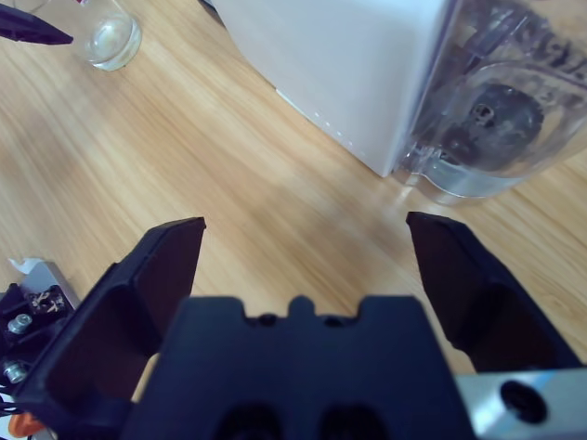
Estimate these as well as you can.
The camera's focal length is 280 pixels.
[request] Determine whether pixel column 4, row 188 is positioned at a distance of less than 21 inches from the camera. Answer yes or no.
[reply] yes
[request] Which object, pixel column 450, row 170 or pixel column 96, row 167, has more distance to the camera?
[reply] pixel column 96, row 167
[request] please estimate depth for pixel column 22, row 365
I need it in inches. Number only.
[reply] 8.8
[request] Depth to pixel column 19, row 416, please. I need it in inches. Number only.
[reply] 9.0
